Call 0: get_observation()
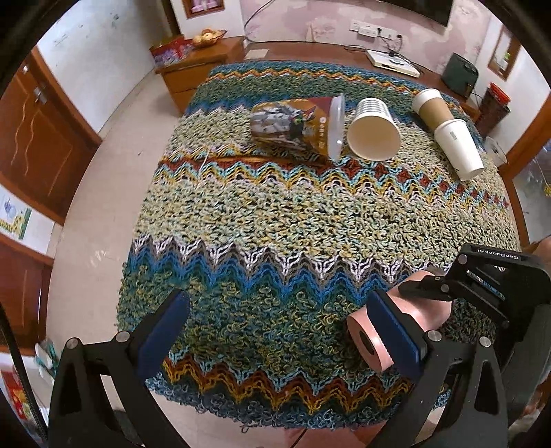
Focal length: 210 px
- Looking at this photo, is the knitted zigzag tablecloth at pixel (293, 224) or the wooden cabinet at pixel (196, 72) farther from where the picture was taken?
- The wooden cabinet
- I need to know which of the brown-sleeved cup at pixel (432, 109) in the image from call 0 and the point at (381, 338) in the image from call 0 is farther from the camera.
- The brown-sleeved cup at pixel (432, 109) in the image from call 0
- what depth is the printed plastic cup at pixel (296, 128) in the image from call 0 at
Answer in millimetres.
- About 217mm
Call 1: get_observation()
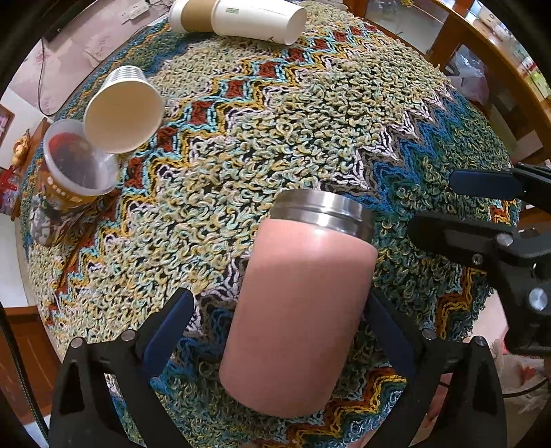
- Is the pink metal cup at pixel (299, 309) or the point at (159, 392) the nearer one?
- The pink metal cup at pixel (299, 309)
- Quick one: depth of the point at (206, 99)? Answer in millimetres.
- About 154mm
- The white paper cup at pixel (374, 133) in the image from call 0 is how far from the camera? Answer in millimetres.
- About 218mm
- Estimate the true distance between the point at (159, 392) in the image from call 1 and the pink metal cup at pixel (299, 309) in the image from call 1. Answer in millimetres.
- About 168mm
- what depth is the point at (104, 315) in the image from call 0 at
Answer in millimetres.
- About 822mm
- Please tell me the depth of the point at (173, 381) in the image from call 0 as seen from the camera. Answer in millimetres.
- About 177mm
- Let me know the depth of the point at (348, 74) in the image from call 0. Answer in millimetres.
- About 353mm
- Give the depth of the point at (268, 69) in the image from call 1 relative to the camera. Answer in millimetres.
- About 159mm
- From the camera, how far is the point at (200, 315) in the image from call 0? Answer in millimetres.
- About 205mm
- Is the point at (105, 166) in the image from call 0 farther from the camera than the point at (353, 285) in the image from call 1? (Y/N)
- Y
